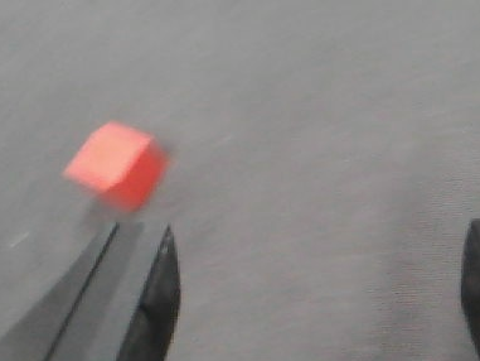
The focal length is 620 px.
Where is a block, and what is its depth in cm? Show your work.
Pixel: (119, 162)
Opposite edges: (85, 142), (156, 186)
Apparent size = sqrt((156 - 85)^2 + (186 - 142)^2) = 84 px
Actual size ≈ 5.1 cm
Depth = focal length * actual size / apparent size = 620 * 5.1 / 84 = 37.6 cm
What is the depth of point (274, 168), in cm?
39.0
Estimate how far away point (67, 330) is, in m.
0.087
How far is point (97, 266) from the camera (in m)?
0.101
